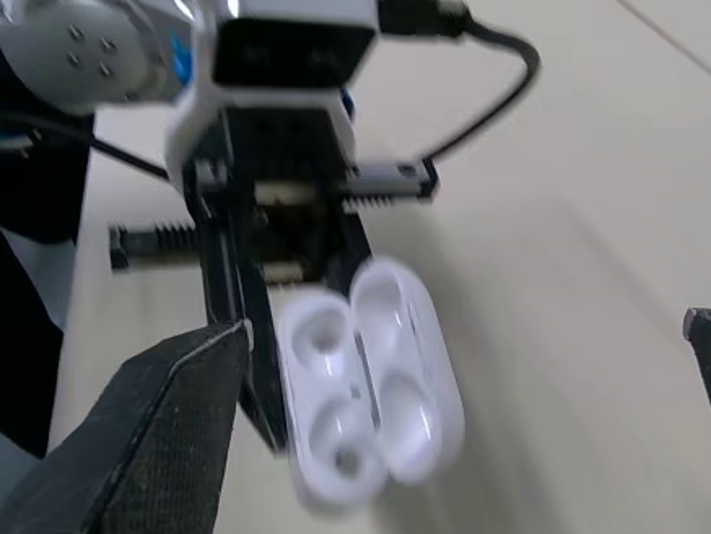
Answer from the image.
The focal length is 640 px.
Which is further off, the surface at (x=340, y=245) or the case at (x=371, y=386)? the surface at (x=340, y=245)
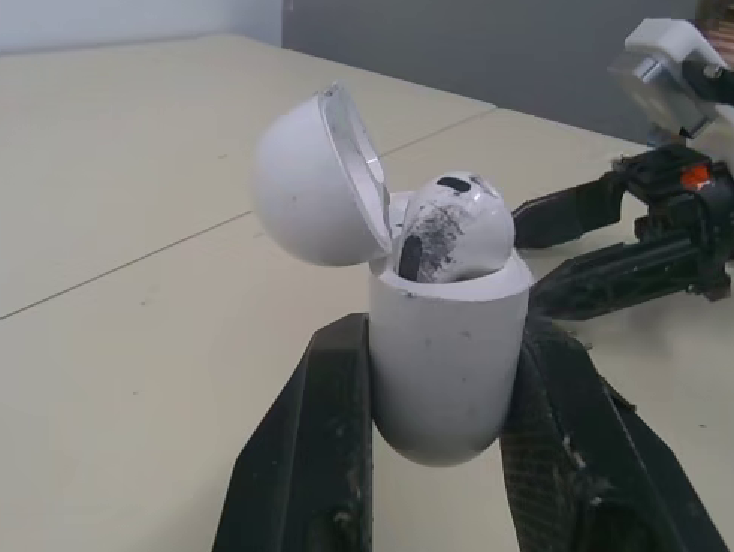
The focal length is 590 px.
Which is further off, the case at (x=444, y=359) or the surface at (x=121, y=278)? the surface at (x=121, y=278)
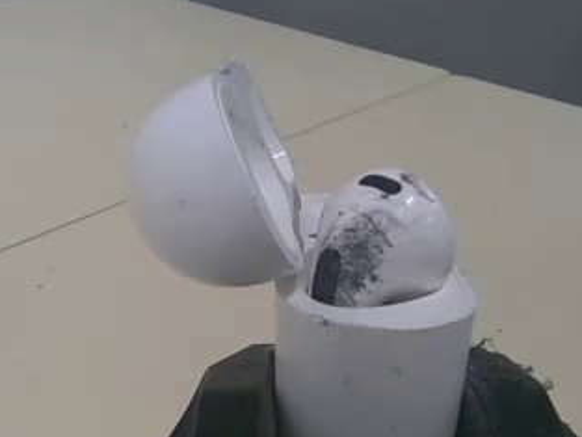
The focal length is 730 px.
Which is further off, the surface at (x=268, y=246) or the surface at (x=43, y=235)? the surface at (x=43, y=235)
